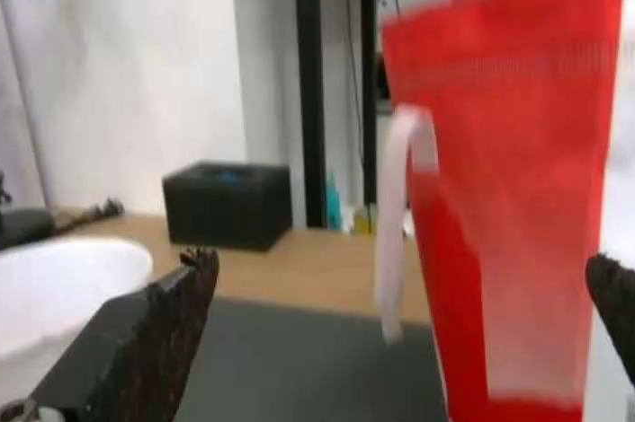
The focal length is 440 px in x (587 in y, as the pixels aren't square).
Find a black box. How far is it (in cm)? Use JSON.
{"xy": [219, 204], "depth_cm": 77.6}
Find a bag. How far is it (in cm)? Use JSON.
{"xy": [588, 109], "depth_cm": 16.7}
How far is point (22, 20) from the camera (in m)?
0.922
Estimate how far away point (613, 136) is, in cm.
16.5
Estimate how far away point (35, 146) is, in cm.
100.0
